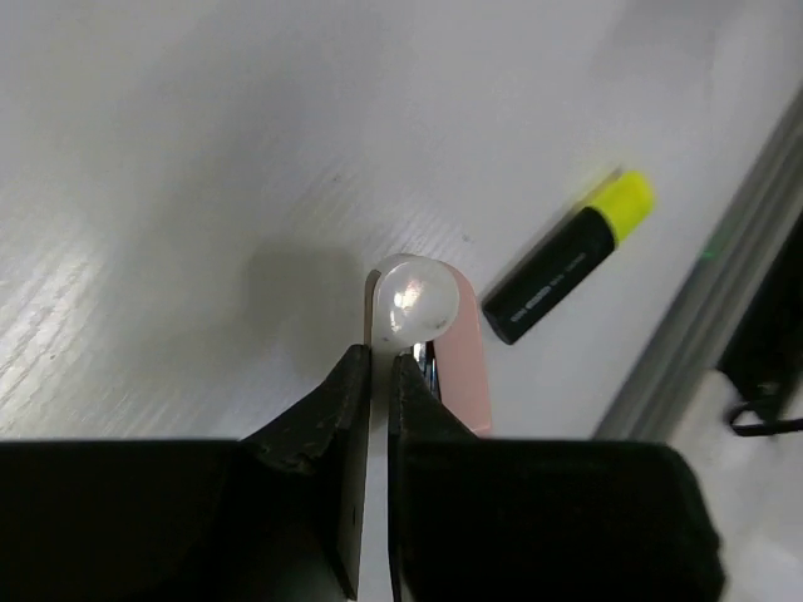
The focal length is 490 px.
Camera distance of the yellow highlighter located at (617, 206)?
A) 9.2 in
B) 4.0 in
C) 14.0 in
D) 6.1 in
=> A
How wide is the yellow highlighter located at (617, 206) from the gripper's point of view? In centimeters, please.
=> 2.5 cm
